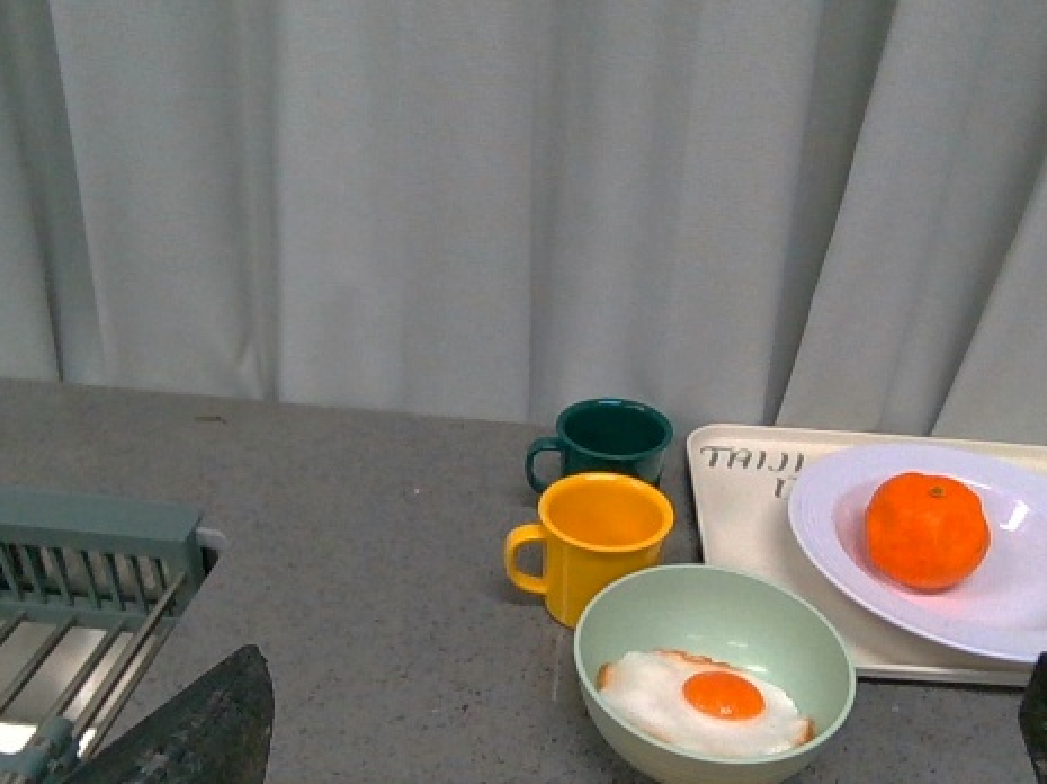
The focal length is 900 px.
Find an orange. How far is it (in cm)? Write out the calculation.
Position in the image: (926, 526)
Edges: (865, 531), (989, 531)
Size in the image = 989 - 865 = 124 px
Physical size ≈ 7.2 cm
Distance = focal length * physical size / size in the image = 900 * 7.2 / 124 = 52.3 cm
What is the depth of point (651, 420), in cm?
60.9
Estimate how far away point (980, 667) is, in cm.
52.2
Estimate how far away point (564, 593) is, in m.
0.514
